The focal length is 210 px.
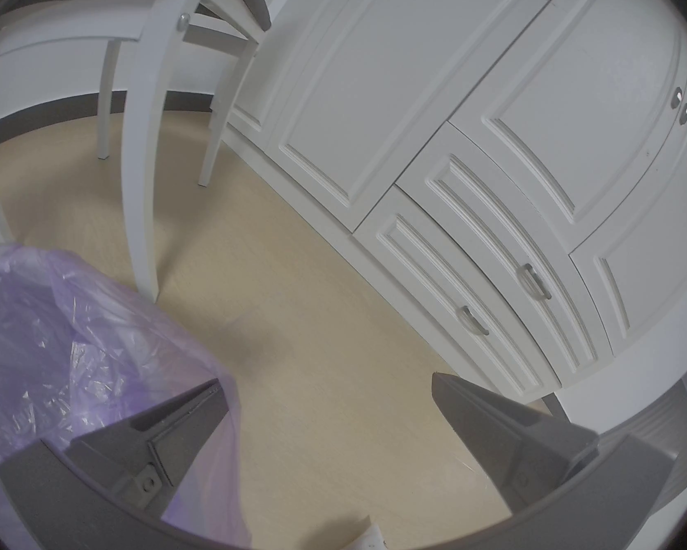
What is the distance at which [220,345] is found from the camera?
0.303 metres

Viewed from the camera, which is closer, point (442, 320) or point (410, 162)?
point (410, 162)

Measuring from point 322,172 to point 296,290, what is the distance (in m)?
0.331

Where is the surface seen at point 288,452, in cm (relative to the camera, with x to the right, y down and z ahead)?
(-7.9, 27.1, 25.9)

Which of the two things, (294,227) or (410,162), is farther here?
(294,227)

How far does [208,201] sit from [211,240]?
5.64 inches

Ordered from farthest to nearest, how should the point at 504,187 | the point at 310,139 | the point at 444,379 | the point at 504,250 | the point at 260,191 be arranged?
the point at 260,191, the point at 310,139, the point at 504,250, the point at 504,187, the point at 444,379

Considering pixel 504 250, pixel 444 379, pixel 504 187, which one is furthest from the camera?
pixel 504 250

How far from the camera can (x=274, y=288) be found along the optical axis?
0.435 meters

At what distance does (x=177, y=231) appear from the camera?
1.206ft

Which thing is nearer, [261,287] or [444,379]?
[444,379]

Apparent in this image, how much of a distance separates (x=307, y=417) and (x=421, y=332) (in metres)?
0.431

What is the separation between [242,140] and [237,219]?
14.76 inches

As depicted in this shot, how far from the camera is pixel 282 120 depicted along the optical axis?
0.529m

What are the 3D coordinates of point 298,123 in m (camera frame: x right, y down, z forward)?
(-0.123, -0.428, 0.516)

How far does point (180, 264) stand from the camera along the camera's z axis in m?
0.337

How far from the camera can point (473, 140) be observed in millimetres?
356

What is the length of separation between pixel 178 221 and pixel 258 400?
40.3 centimetres

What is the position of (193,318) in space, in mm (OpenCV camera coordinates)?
(-248, 74, 300)

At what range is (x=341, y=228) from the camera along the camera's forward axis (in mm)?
607

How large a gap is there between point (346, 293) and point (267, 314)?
0.229 metres

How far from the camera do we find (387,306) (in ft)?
2.035

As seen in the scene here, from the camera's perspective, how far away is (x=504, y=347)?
49.1 cm
